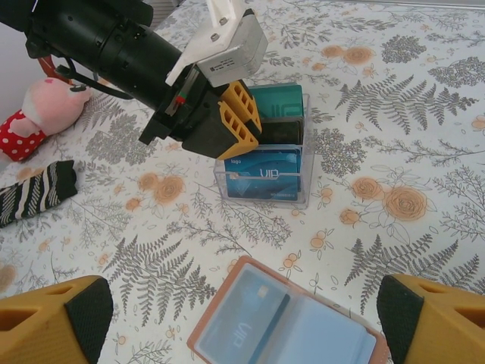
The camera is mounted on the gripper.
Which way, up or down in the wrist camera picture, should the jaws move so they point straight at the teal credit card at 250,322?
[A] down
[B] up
[A] down

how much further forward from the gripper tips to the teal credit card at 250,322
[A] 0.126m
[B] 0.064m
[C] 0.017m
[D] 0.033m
[A] 0.126m

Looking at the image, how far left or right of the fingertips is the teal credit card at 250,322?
0.006m to the right

